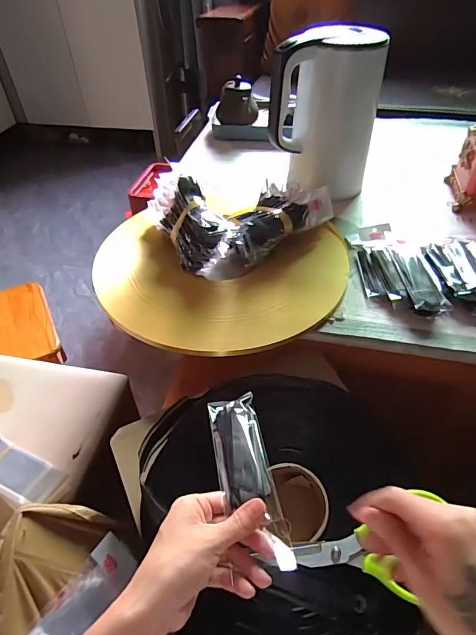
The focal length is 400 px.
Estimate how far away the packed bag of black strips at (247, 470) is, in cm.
36.9
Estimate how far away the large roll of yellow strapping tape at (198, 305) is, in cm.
62.2
